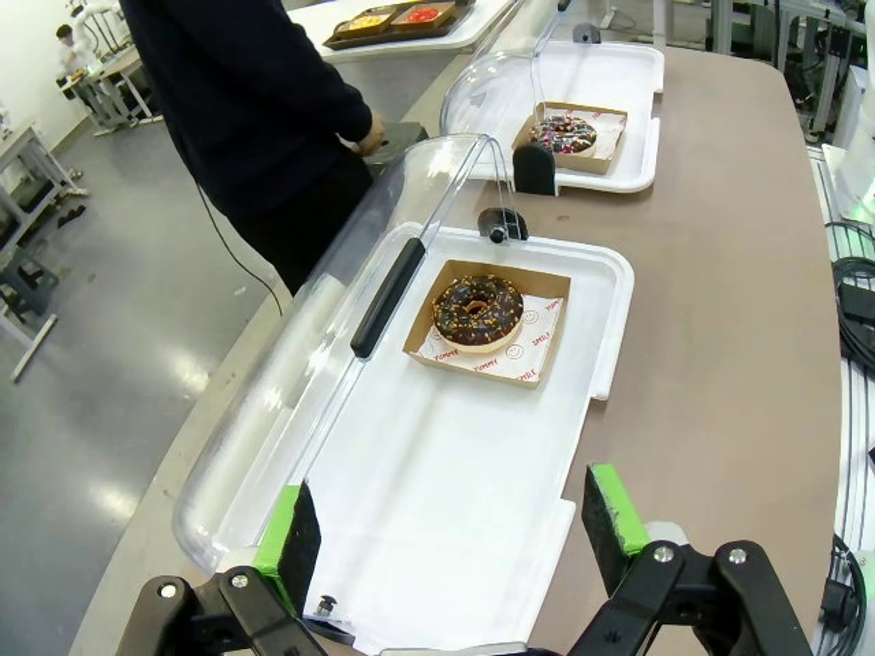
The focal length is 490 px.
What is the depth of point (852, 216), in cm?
64.3
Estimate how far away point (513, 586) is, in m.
0.364
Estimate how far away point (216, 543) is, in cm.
27.2
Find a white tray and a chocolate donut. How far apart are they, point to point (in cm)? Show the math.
White tray: at (618, 75), depth ≈ 75.5 cm
Chocolate donut: at (479, 313), depth ≈ 49.1 cm
Gap in the image plane ≈ 52.1 cm
Depth gap = 75.5 - 49.1 = 26.4 cm
Distance = √(gap in the image plane² + depth gap²) = √(52.1² + 26.4²) = 58.4 cm
